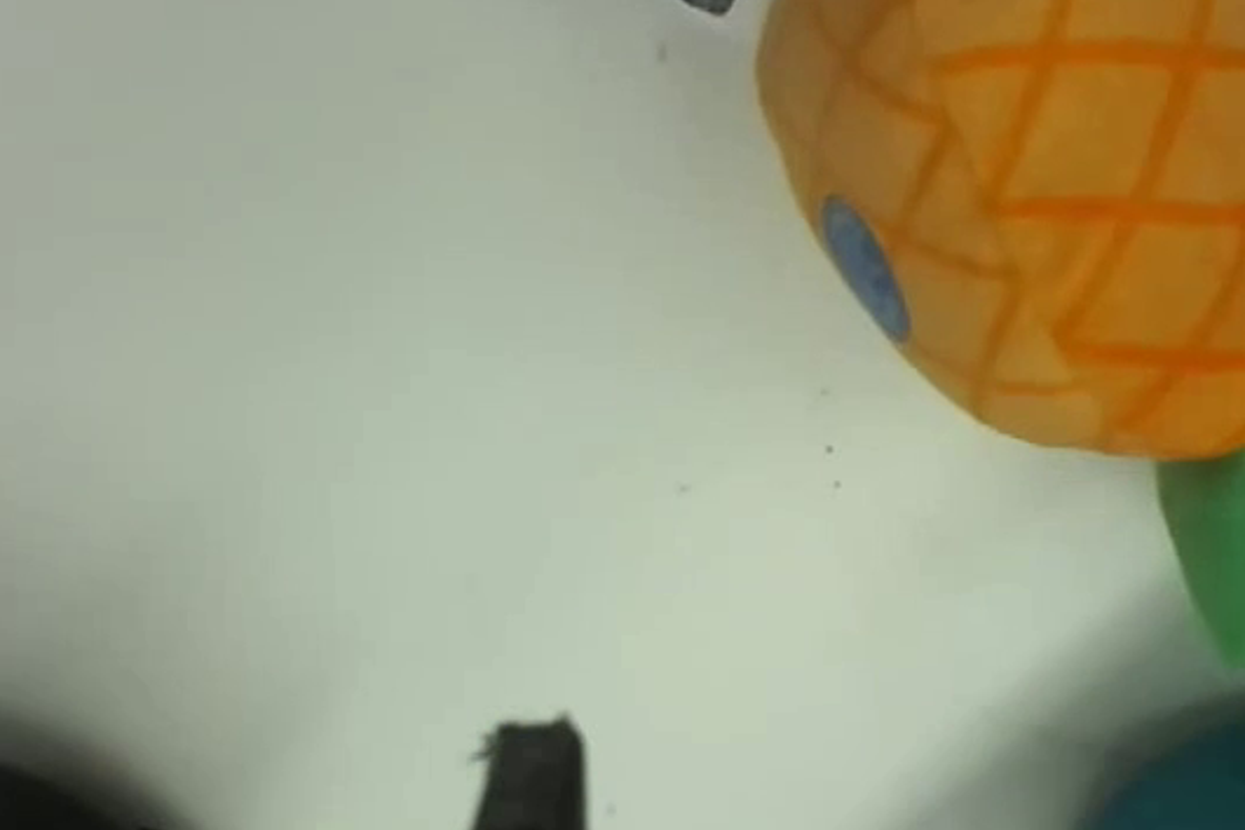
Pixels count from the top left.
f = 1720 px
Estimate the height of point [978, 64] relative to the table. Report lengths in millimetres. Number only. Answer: 91
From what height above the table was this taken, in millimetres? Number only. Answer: 312
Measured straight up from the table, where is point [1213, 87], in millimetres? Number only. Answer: 89
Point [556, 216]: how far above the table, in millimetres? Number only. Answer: 0
